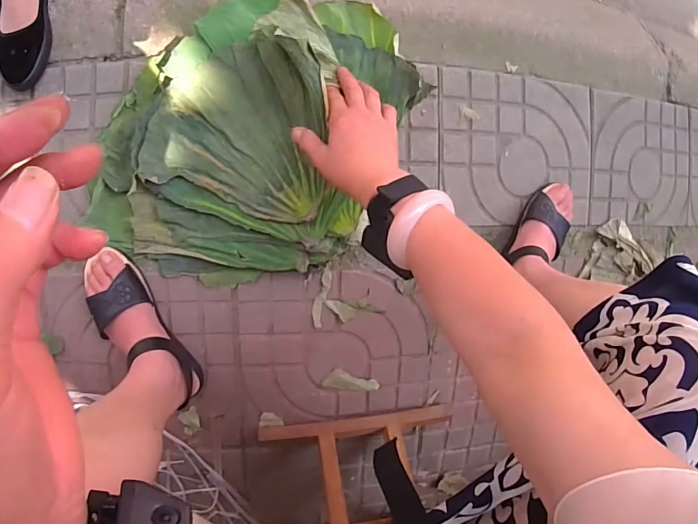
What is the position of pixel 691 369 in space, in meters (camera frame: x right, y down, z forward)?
(0.244, 0.079, 0.266)

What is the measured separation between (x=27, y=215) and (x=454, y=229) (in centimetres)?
35.0

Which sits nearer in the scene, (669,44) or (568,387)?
(568,387)

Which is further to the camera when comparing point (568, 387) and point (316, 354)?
point (316, 354)

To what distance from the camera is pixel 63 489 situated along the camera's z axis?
0.405ft

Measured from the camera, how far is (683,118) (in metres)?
0.768

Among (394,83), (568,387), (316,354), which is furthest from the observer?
(316,354)

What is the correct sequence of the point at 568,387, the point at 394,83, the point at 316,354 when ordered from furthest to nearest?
1. the point at 316,354
2. the point at 394,83
3. the point at 568,387

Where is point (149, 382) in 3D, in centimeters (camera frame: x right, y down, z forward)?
(-21.5, 13.4, 47.3)

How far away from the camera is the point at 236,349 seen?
0.675 m

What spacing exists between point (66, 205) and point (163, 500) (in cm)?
55.7

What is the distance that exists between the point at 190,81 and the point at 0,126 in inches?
17.38

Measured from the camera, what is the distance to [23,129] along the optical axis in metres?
0.122

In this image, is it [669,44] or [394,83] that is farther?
[669,44]

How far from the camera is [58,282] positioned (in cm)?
59.7

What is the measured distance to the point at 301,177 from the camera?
563 mm

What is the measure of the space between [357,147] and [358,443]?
50.3 centimetres

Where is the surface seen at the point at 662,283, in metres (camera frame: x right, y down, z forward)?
(0.277, 0.023, 0.353)

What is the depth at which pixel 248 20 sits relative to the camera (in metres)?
0.515

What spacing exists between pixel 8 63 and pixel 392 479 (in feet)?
2.267

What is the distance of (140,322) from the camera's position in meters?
0.567

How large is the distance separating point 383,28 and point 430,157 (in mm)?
212

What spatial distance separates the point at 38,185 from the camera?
4.32 inches
